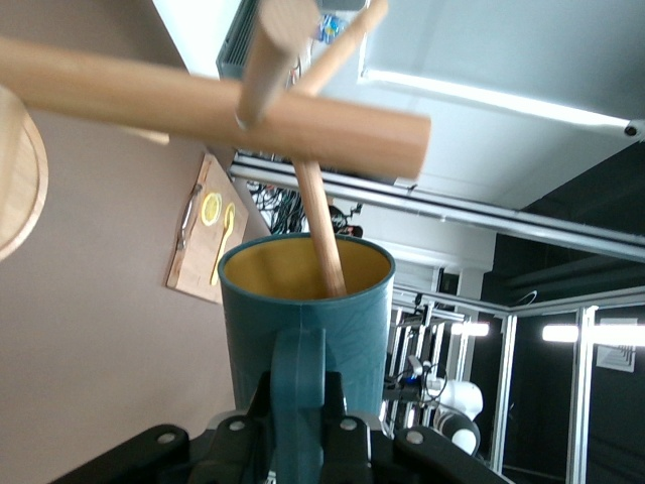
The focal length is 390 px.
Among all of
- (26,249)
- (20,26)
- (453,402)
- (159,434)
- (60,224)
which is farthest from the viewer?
(453,402)

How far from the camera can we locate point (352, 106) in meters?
0.138

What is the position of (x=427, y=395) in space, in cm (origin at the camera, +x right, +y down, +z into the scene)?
(30.2, 44.1, 114.9)

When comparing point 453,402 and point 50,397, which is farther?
point 453,402

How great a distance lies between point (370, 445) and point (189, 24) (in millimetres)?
618

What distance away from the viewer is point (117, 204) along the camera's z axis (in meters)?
0.462

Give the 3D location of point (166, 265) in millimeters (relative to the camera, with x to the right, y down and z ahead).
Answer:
(-256, 31, 628)

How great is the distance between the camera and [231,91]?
0.138 metres

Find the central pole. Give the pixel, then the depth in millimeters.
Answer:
[202, 100], 137 millimeters

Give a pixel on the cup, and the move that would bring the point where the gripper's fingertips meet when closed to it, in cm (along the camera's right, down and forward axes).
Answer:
(302,313), offset (0.2, -3.8, -2.4)

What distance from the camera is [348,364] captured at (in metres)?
0.150

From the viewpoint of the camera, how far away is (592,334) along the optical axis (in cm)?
140.2

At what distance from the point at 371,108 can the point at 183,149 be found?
1.751ft

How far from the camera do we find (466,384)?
1179 mm

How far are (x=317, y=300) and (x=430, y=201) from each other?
27.20 inches

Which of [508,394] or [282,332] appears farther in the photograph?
[508,394]

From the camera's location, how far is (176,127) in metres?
0.142

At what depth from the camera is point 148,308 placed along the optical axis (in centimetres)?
59.3

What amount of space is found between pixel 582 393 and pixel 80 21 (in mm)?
1686
